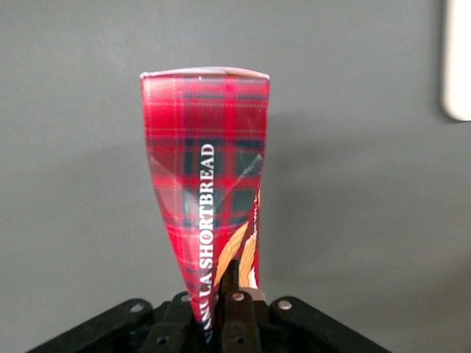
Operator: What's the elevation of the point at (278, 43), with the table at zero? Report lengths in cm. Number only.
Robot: 0.0
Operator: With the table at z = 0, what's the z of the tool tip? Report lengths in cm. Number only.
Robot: 20.1
